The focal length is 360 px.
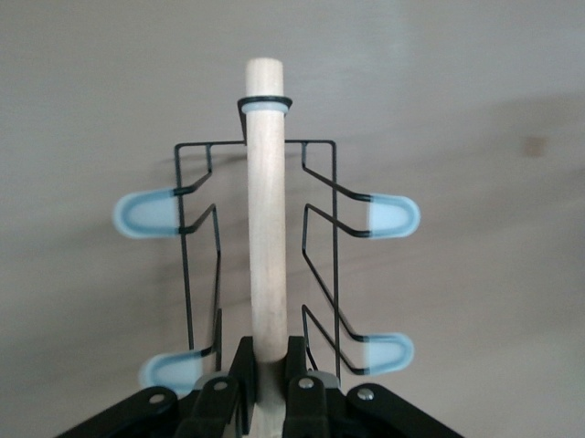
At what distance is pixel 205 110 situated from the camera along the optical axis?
1.123 ft

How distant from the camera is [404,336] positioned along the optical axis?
1.434 feet

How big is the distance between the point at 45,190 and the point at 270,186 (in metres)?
0.304

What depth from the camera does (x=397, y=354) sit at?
17.5 cm

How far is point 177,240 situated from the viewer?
1.195 ft

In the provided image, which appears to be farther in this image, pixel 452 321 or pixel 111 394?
pixel 452 321

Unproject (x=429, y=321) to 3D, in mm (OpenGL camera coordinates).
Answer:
(166, -123, -438)

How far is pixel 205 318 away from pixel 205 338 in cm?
2.4

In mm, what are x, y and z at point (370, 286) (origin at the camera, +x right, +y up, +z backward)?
(88, -75, -414)

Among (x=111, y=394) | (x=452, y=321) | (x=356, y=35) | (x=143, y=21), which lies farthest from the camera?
(x=452, y=321)

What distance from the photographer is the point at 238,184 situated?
1.192 feet

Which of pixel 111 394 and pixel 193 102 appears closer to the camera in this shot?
pixel 193 102

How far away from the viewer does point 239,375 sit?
12.7cm

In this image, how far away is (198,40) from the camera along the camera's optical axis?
32.8 centimetres

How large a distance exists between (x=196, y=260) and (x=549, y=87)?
1.442 feet

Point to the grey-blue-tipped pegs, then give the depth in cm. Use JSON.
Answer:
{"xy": [146, 215], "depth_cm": 14.9}

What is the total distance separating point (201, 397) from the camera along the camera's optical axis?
4.35 inches

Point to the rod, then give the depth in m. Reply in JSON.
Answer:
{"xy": [265, 210], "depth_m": 0.133}

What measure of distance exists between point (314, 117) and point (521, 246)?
0.306 m
